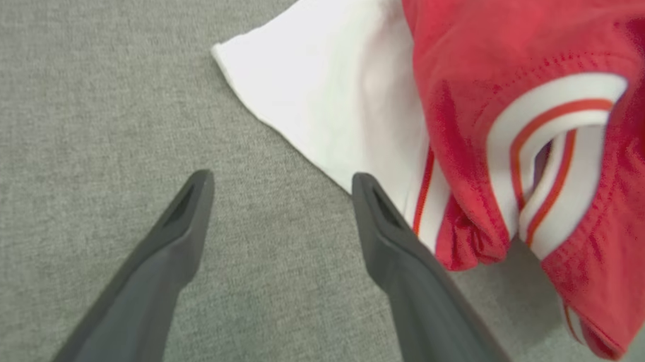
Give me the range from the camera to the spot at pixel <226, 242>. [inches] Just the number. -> 5.0
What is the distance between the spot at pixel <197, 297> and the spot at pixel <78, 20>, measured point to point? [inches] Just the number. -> 5.1
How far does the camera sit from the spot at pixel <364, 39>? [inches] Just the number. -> 7.2
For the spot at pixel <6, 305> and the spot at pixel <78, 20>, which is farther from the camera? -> spot at pixel <78, 20>
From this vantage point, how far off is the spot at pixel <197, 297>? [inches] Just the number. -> 4.6
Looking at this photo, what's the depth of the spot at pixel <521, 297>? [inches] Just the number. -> 7.3
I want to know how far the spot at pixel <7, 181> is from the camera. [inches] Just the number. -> 4.0
